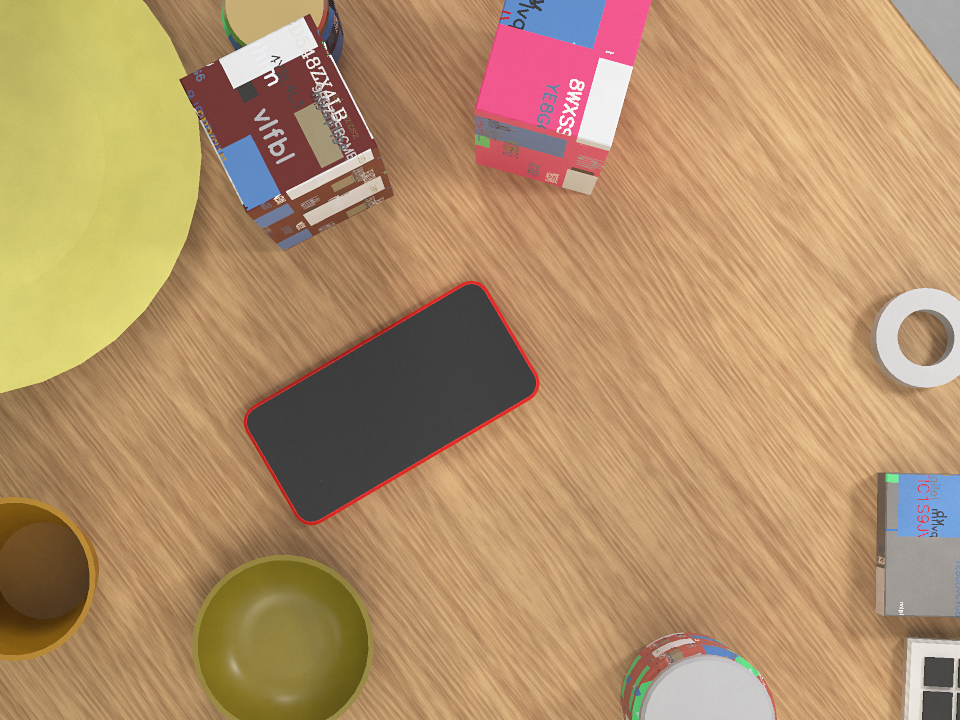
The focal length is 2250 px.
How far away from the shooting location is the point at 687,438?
127.7 centimetres

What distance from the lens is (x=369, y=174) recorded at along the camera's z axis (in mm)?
1153

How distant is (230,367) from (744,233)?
30.2 centimetres

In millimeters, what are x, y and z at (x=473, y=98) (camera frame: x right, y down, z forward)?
(-4, -149, 1285)

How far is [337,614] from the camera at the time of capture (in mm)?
1265

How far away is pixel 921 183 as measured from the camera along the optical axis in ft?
4.21

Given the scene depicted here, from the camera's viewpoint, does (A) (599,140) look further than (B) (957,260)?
No

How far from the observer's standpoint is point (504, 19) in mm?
1082

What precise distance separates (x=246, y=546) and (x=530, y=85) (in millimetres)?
344

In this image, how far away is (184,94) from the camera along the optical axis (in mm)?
1265

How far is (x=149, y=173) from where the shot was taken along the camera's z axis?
1270 mm

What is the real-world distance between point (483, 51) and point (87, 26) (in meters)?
0.23

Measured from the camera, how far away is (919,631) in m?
1.27

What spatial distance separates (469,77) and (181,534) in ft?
1.01

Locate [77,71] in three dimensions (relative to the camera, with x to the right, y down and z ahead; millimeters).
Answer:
(-229, -164, 1280)
